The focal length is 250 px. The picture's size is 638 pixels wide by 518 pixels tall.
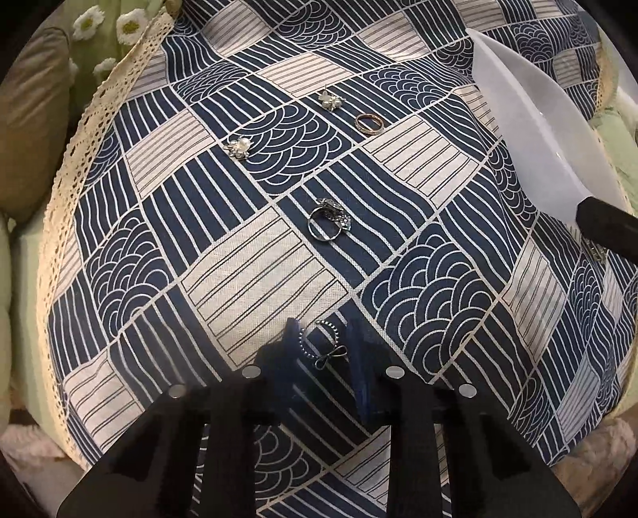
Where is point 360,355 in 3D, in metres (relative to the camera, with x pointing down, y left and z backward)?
(0.036, -0.017, -0.092)

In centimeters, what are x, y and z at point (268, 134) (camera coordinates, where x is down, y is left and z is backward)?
(-9.6, 3.7, -16.1)

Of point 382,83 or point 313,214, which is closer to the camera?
point 313,214

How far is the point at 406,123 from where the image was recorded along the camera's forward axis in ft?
0.558

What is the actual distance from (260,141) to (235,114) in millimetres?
44

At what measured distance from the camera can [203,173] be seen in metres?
0.150

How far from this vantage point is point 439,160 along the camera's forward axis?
0.160 meters

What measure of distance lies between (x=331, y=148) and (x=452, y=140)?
10.9 cm

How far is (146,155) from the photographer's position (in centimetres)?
15.5

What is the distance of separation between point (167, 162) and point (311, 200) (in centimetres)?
12.0

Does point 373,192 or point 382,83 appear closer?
point 373,192

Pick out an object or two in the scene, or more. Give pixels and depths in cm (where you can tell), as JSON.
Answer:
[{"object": "rose-gold band", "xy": [370, 123]}, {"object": "silver ring", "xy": [327, 224]}, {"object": "bow", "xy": [324, 346], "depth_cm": 12.4}, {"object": "blue patterned cloth", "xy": [419, 294], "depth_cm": 13.3}]

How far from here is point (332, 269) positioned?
13.5 cm

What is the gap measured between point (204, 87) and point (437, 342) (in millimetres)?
299

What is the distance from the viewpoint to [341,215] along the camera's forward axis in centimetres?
14.4

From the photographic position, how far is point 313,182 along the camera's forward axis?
150 mm

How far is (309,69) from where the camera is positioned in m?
0.190
